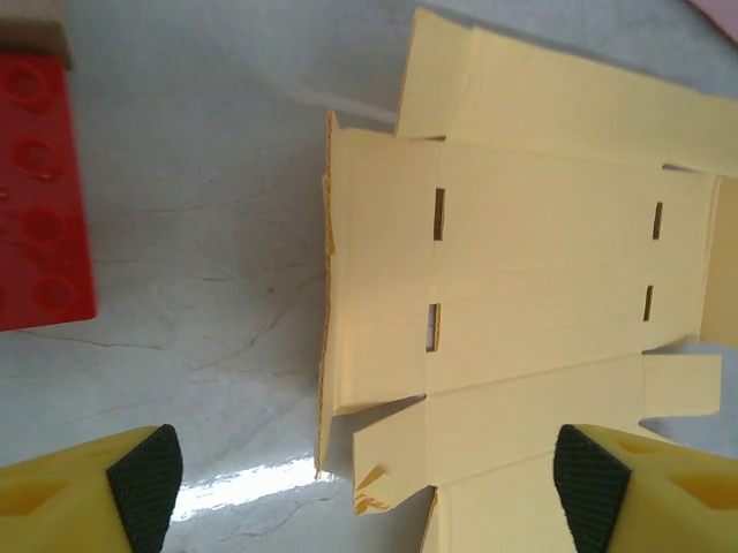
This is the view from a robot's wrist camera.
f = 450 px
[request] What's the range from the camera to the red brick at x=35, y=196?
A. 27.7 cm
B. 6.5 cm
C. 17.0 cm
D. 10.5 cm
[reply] D
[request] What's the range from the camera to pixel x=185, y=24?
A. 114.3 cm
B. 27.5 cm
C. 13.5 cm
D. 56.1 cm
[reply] C
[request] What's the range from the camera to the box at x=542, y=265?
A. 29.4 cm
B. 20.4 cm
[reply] B
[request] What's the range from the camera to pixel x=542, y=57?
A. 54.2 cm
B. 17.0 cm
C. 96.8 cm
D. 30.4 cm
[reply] B
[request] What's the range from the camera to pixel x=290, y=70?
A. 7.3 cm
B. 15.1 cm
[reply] B
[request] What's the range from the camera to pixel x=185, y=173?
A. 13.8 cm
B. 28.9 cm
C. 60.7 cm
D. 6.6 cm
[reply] A
